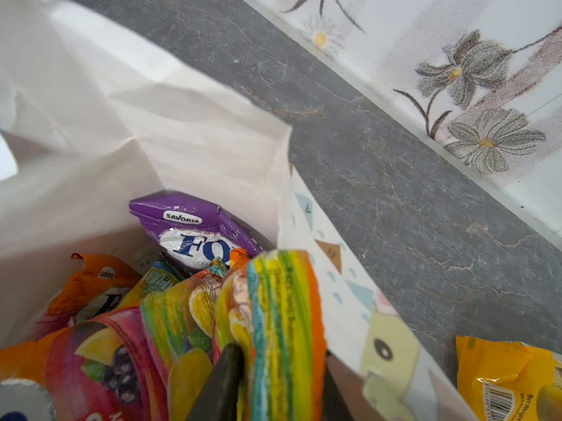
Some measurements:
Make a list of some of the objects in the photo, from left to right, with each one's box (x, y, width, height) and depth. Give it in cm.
- orange snack wrapper: [31, 253, 110, 86]; 18.0 cm
- purple candy package: [129, 193, 134, 78]; 17.8 cm

